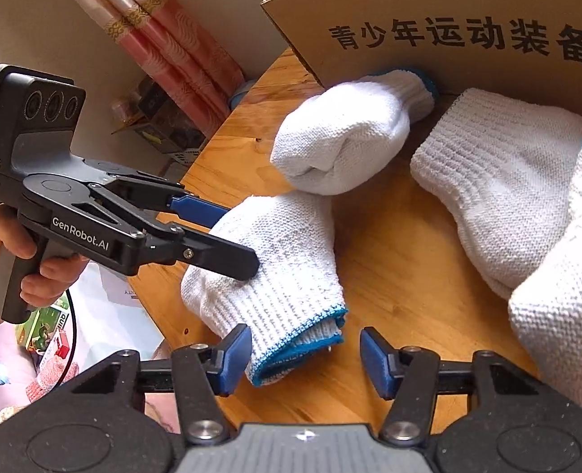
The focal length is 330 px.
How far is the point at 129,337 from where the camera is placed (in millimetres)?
607

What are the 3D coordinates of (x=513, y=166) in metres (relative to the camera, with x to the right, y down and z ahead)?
(0.101, -0.034, 0.127)

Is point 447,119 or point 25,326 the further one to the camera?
point 25,326

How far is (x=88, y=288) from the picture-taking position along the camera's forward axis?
72.6cm

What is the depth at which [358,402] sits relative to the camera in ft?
0.495

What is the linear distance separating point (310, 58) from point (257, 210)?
0.168 metres

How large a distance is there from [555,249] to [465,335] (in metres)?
0.076

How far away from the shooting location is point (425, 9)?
6.24 inches

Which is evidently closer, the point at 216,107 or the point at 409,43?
the point at 409,43

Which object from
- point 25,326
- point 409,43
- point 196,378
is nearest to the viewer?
point 196,378

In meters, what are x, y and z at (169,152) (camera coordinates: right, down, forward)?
(-0.563, -0.394, 1.449)

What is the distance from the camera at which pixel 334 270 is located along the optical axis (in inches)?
6.90

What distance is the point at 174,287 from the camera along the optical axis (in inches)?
11.16

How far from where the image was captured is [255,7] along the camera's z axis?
2.614 feet

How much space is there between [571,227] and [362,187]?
0.151m

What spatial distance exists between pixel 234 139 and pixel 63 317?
0.594 m

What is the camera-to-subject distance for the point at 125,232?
130 mm
